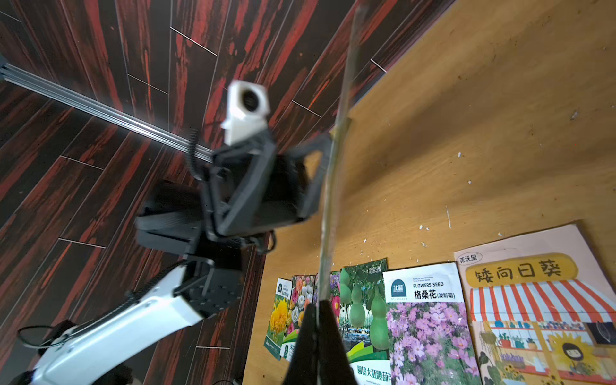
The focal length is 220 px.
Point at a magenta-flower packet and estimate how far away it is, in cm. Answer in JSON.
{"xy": [431, 352], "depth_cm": 25.6}
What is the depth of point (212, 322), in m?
0.764
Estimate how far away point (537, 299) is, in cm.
20.0
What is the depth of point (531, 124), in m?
0.248
